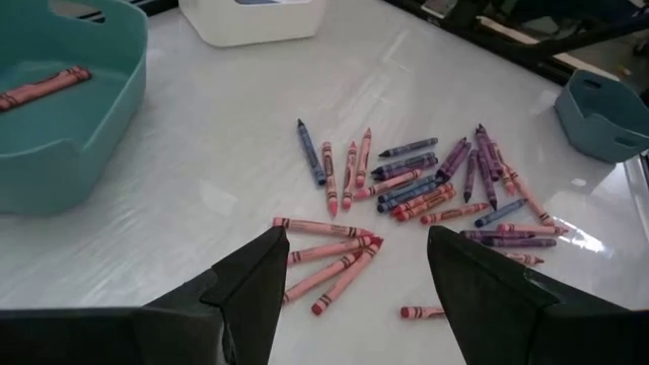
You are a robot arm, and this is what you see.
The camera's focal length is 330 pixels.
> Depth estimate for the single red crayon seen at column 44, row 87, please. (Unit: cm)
32.4 cm
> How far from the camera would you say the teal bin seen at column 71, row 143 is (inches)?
8.3 in
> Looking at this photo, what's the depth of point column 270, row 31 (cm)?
47.8 cm
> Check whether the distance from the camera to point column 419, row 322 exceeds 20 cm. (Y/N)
Y
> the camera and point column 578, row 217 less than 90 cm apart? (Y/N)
Y
